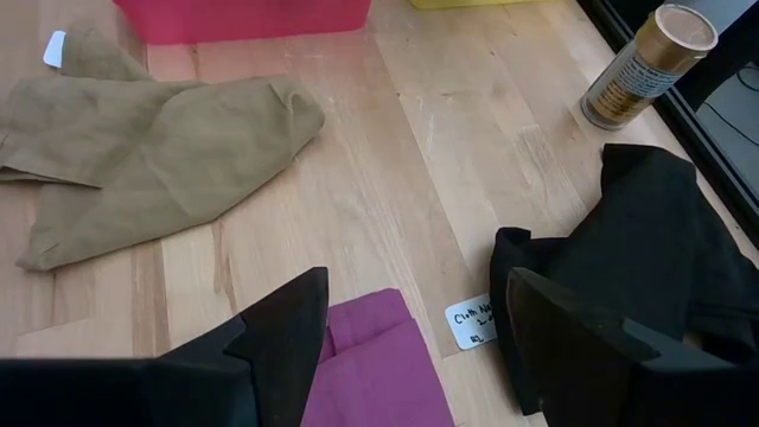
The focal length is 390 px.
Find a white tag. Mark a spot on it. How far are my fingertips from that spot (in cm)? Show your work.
Where the fingertips would meet: at (420, 281), depth ~ 10.9 cm
White tag: at (470, 313), depth ~ 30.9 cm
Ahead = object depth - fingertip depth = 30.9 - 10.9 = 20.0 cm
Right of the fingertips ~ 6.0 cm
Down from the fingertips ~ 6.0 cm
Straight-line distance = sqrt(ahead**2 + right**2 + down**2) = sqrt(20.0**2 + 6.0**2 + 6.0**2) = 21.7 cm
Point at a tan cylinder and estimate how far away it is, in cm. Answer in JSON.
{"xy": [676, 37], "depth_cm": 33.7}
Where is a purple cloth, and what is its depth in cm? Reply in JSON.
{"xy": [375, 389], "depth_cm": 24.2}
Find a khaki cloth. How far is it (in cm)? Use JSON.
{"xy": [148, 152], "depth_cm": 29.5}
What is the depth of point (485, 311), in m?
0.311
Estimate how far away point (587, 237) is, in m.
0.301
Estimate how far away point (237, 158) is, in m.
0.311
